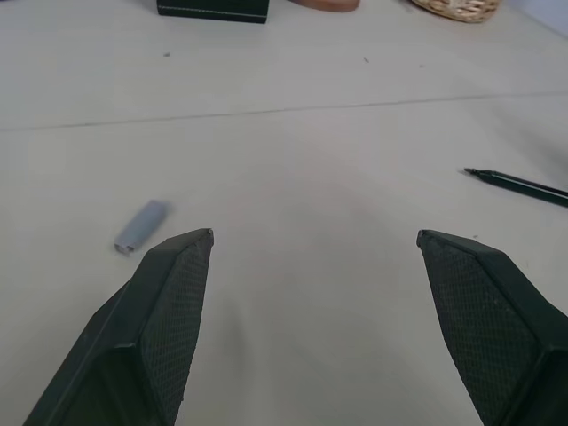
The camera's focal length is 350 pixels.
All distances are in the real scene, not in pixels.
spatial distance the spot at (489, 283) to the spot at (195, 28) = 365 millimetres.
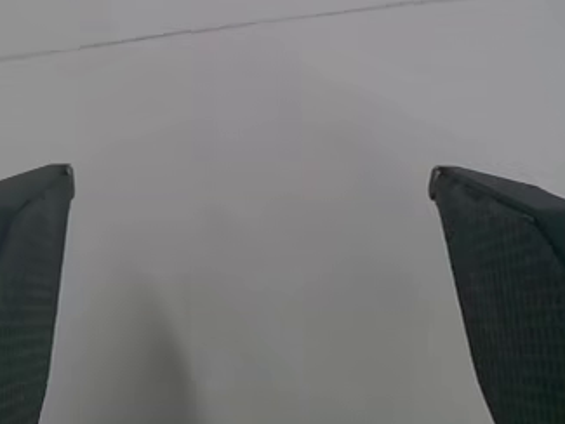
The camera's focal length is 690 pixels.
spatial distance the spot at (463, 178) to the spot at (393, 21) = 164 millimetres.
